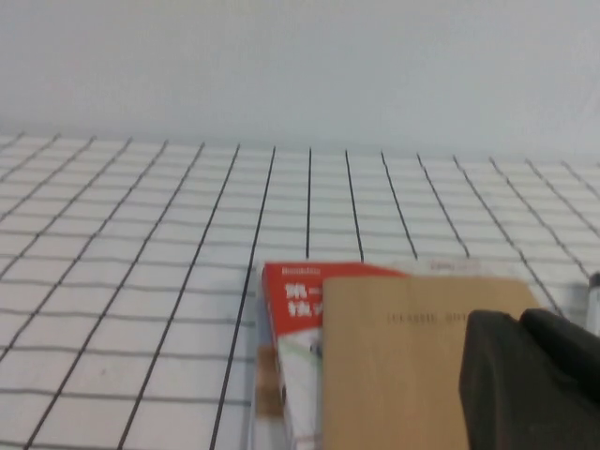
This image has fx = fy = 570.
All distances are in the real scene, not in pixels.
distance from point [240, 189] to point [431, 294]: 29.7 centimeters
depth to point [431, 294]: 38.5 centimeters
camera proximity point [534, 127] vs point [364, 193]: point [364, 193]
distance camera to point [31, 319]: 40.2 centimeters
depth at point [96, 404]: 33.2 centimeters
